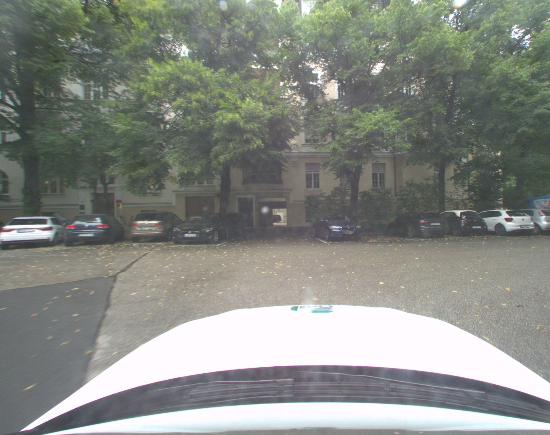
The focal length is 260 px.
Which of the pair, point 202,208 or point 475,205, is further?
point 202,208

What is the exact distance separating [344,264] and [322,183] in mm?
17177

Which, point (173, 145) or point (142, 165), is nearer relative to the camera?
point (173, 145)

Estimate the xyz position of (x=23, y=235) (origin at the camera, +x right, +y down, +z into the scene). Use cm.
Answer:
(-1077, 71, 1303)

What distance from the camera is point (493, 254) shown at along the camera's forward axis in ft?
24.1

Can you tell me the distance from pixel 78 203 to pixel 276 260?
22594 millimetres

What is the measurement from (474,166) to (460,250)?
13.3 meters

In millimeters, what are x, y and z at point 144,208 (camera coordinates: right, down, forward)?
(-10675, -832, 23513)

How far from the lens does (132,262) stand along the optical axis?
856cm

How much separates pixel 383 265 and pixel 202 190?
19.4m

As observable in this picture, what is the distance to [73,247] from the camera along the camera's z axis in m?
13.3

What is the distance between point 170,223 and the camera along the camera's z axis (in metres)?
14.7

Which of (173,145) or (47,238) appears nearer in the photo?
(173,145)

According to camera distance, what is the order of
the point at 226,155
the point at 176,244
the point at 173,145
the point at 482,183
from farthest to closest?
the point at 482,183
the point at 176,244
the point at 173,145
the point at 226,155

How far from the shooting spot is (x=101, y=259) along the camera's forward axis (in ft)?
30.6

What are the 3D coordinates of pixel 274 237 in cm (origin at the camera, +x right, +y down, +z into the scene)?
(7, 120, 1661)

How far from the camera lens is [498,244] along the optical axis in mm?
9118

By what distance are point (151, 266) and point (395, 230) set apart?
12823 millimetres

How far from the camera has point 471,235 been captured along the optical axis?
13.3 m

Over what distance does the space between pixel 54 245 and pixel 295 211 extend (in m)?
15.5

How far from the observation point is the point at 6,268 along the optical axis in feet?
27.3

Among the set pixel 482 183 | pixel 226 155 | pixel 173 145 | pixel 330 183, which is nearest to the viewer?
pixel 226 155

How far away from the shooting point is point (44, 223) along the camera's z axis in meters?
13.4
